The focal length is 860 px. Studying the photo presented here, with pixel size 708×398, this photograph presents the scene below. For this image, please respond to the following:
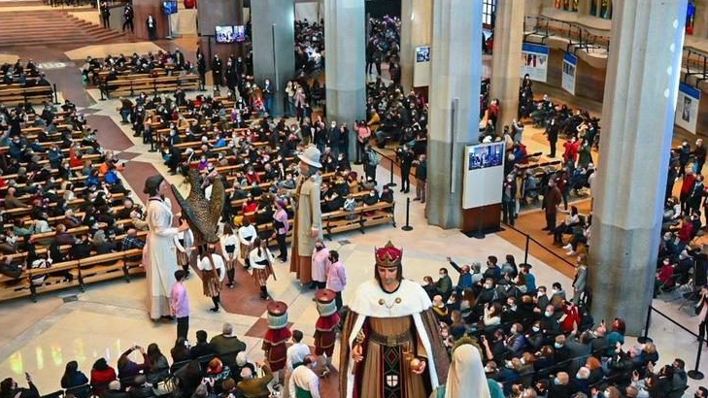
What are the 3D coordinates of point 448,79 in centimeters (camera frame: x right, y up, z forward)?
(211, 267, 1913)

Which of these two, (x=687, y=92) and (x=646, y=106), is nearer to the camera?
(x=646, y=106)

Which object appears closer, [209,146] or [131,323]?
[131,323]

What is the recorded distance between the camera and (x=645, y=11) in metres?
13.5

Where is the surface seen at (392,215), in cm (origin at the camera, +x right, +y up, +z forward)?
(92, -38, 2002)

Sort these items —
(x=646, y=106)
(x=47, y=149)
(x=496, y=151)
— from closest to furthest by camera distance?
(x=646, y=106) → (x=496, y=151) → (x=47, y=149)

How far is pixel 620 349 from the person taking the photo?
40.8 feet

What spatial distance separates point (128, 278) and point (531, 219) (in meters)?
9.44

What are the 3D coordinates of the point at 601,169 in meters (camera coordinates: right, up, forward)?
(4.35, 0.53, 14.75)

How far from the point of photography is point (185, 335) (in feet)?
46.9

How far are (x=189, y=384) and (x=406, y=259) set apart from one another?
7350 millimetres

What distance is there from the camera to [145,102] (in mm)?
28585

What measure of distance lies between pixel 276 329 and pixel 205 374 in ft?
4.68

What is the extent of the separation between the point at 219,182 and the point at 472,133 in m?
6.23

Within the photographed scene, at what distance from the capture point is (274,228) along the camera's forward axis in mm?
18185

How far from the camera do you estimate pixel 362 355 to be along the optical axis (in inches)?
384

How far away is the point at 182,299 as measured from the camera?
46.7 ft

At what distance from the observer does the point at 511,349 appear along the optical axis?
12267mm

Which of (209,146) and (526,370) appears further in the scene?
(209,146)

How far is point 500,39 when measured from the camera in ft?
92.7

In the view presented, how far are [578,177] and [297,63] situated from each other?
53.5ft

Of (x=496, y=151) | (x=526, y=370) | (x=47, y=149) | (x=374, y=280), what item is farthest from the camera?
(x=47, y=149)

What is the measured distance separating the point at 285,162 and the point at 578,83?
16.1m
